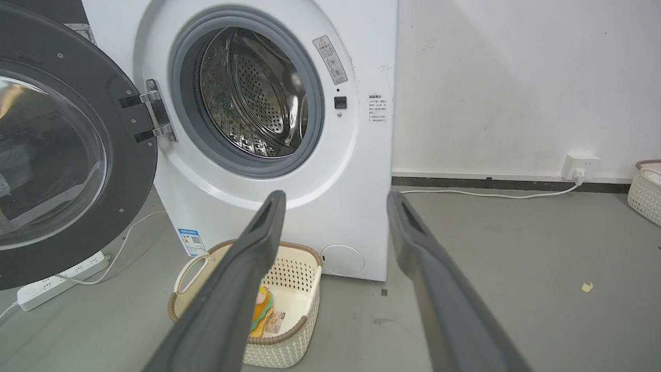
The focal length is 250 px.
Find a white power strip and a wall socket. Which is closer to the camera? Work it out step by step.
White power strip: at (49, 287), depth ~ 72.7 cm
Wall socket: at (579, 160), depth ~ 88.4 cm
Compare the depths: 72.7 < 88.4
Answer: white power strip
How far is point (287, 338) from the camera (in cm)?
43.0
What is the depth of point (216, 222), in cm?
68.2
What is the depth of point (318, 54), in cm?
43.5
